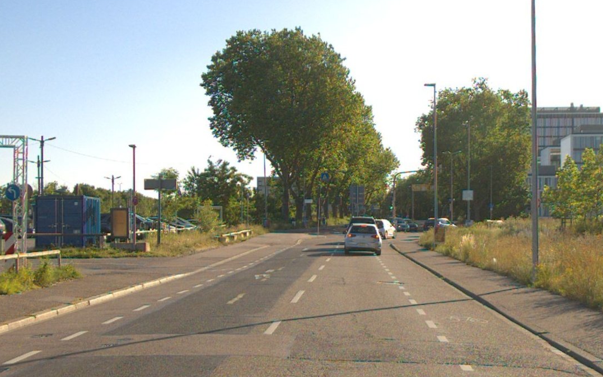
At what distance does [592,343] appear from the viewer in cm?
1125

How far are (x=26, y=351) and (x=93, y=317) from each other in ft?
12.5

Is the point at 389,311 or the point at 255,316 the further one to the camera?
the point at 389,311

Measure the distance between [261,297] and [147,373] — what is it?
25.7 ft

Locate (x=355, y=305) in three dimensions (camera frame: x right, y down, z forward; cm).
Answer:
(95, 194, 1569)

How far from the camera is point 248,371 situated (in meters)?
8.90

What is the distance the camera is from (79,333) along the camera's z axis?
1222cm

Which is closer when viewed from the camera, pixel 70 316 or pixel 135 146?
pixel 70 316

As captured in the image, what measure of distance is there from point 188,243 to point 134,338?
33.9m

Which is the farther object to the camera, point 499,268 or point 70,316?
point 499,268

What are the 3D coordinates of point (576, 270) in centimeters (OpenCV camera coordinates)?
(552, 157, 1793)

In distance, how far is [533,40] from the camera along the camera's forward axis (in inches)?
875

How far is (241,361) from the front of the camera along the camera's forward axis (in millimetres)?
9441

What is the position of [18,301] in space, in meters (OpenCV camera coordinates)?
(-5.18, 1.96, 16.63)

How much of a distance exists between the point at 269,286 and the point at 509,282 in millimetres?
5702

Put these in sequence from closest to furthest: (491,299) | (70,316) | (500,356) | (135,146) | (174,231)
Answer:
(500,356), (70,316), (491,299), (135,146), (174,231)

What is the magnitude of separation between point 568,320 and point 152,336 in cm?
634

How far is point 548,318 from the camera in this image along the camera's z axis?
14.1 metres

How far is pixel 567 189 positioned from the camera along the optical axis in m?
59.8

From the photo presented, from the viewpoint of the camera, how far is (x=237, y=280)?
21578 mm

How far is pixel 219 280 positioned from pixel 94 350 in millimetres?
11428

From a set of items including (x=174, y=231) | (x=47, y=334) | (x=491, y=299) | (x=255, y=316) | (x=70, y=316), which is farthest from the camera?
(x=174, y=231)

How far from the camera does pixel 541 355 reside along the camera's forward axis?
408 inches
